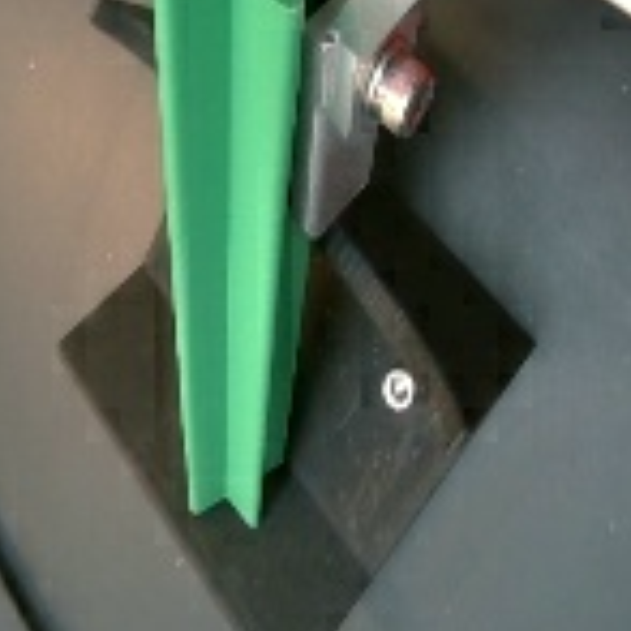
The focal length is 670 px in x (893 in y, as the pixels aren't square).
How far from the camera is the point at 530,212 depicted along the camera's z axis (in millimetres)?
197

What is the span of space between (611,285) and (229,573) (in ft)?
0.428

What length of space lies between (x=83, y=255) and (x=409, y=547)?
6.21 inches

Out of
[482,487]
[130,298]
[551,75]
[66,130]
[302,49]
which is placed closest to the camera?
[302,49]

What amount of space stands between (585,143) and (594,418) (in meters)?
0.057

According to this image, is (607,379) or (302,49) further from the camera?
(607,379)

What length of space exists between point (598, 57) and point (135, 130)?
0.537ft

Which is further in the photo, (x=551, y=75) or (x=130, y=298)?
(x=130, y=298)

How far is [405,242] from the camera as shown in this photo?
0.189 metres

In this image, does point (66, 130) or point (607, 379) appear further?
point (66, 130)

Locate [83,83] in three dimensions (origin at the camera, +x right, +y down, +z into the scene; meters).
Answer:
(-0.096, -0.072, 0.267)

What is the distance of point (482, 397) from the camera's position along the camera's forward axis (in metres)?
0.159

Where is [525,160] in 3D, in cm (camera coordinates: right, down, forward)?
(5.9, -3.3, 19.6)

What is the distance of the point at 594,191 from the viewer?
0.619 feet

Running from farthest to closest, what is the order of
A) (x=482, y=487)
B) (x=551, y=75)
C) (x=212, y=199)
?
(x=482, y=487) > (x=551, y=75) > (x=212, y=199)

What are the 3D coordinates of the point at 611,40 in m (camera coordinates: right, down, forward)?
(0.078, -0.055, 0.183)

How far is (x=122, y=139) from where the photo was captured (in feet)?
0.854

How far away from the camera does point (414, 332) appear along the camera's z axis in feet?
0.487

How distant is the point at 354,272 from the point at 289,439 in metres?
0.085

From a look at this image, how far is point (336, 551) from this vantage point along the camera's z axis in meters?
0.225

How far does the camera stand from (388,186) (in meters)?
0.213

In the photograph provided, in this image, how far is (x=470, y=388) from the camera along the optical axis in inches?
6.14
